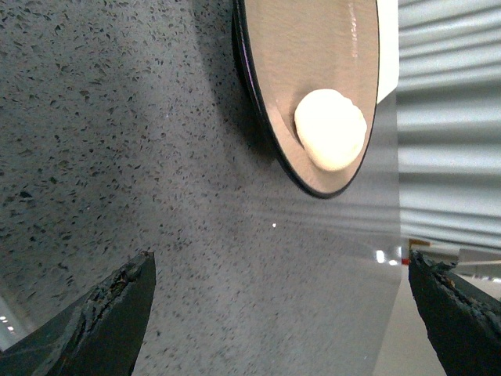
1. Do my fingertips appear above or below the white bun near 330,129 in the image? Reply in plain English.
In the image, the fingertips are below the white bun near 330,129.
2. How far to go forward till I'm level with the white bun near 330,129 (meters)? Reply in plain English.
Counting only the direction the gripper points, the white bun near 330,129 is ahead of the jaw tips by 0.116 meters.
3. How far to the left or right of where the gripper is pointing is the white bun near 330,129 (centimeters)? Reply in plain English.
The left-right offset of the white bun near 330,129 with respect to the end effector is 4.2 centimeters right.
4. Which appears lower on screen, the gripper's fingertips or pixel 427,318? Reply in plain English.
In the picture, pixel 427,318 appears lower than the gripper's fingertips.
